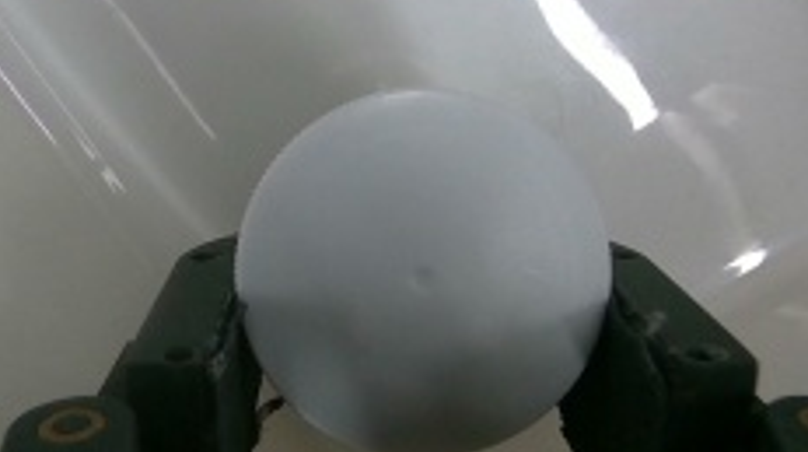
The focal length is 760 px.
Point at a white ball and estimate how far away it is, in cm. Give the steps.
Position in the image: (424, 240)
Opposite edges: (239, 275), (610, 275)
Span in the image = 610 − 239 = 371 px
Real span ≈ 4.2 cm
Depth = focal length × real span / span in the image = 760 × 4.2 / 371 = 8.6 cm
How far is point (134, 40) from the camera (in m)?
0.135
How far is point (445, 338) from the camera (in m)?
0.083
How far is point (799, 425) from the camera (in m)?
0.069
